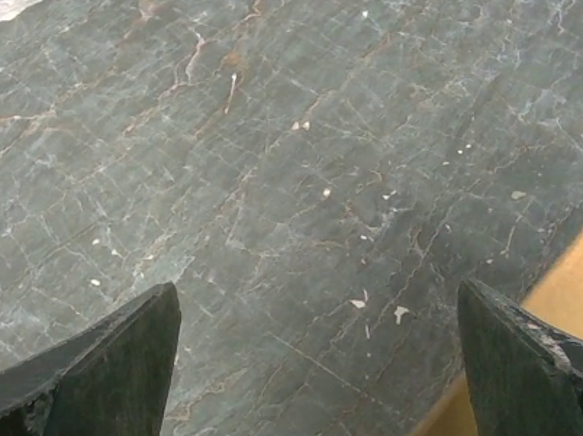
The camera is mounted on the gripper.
Input: Tell me the distance from the camera to point x=537, y=219. (Unit: cm) Roughly is fine.
Output: Roughly 35 centimetres.
Input: How far from the camera would you say point x=45, y=212 is (cm)? Roughly is fine.
Output: Roughly 37 centimetres.
Input: Let me know the depth of point x=7, y=278. (Unit: cm) Roughly is fine.
Output: Roughly 35 centimetres.
Input: Tell me the distance from the camera to point x=80, y=160. (Unit: cm) Roughly is fine.
Output: Roughly 38 centimetres.
Input: Tell me how far it is between point x=7, y=278 and point x=505, y=390. (Unit: cm) Roughly is fine.
Output: Roughly 32 centimetres.
Input: Which is nearest the camera out of point x=505, y=390 and point x=476, y=5?
Output: Point x=505, y=390.
Input: What distance separates point x=122, y=317 from the camera (cm)? Roughly is fine.
Output: Roughly 12 centimetres.
Input: Measure the straight-line distance from point x=122, y=317 to point x=537, y=219. (Unit: cm) Roughly is fine.
Output: Roughly 30 centimetres.
